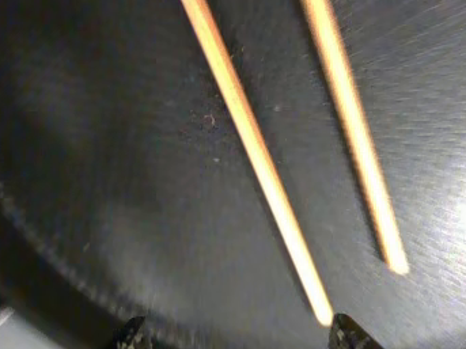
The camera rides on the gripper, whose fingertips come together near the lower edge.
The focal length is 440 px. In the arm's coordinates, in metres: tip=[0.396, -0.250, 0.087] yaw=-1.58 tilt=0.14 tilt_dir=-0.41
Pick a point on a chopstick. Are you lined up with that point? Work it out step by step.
Chopstick: pixel (268, 186)
Going straight down, the gripper lands at: (229, 194)
Offset right in the image: about 0.016 m
Offset up in the image: about 0.003 m
Image right, in the arm's axes = (cos(yaw), sin(yaw)) = (cos(-1.58), sin(-1.58)) = (-0.009, -1.000)
Image up, in the arm's axes = (-sin(yaw), cos(yaw)) = (1.000, -0.009)
Move = offset right * image right + offset up * image up = 0.016 * (-0.009, -1.000) + 0.003 * (1.000, -0.009) = (0.003, -0.016) m
Goal = tip + move = (0.396, -0.250) + (0.003, -0.016) = (0.399, -0.266) m
Distance to move = sqrt(0.003^2 + (-0.016)^2) = 0.016 m
Lined up (within 0.02 m)? 0.016 < 0.02, so yes
